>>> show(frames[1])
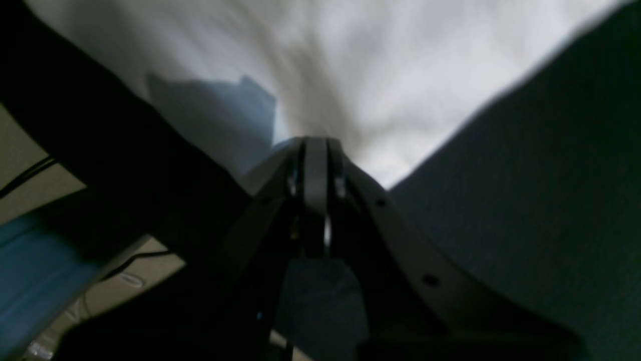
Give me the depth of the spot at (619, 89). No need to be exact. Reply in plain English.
Its depth is about 5 inches.
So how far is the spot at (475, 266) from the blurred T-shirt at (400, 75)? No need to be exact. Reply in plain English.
~4 inches
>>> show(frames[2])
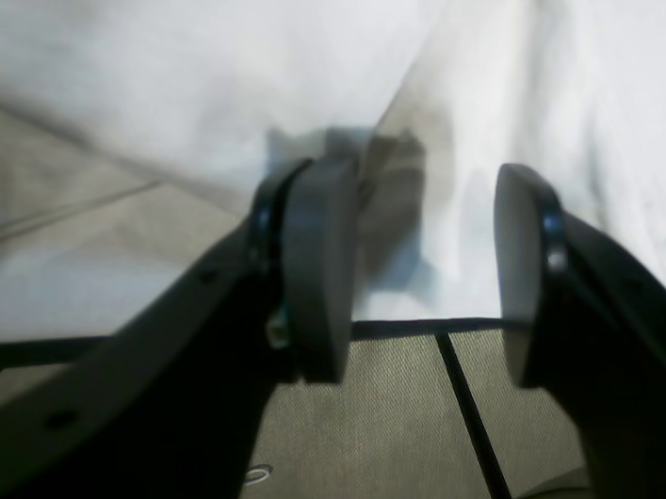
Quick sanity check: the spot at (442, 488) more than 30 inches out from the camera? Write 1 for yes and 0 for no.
1
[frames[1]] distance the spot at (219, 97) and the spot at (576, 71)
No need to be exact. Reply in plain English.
Just about 6 inches.
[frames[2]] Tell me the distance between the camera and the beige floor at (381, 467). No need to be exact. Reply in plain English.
Estimated at 47 inches.
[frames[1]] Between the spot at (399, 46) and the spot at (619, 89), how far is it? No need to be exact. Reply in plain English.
Roughly 4 inches in a straight line.
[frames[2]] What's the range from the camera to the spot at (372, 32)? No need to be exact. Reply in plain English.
Estimated at 5 inches.
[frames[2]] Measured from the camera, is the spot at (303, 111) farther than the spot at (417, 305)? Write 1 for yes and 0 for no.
0
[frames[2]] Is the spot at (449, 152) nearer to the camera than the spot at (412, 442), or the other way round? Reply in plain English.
The spot at (449, 152) is the nearer one.
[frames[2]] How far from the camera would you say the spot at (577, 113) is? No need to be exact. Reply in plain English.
The depth is 5 inches.
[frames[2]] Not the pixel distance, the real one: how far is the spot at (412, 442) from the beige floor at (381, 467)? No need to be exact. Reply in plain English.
Straight line: 4 inches.
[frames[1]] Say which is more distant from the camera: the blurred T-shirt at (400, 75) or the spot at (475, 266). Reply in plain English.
The spot at (475, 266).
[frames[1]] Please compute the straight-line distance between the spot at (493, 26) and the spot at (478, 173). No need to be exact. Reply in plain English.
They're about 3 inches apart.
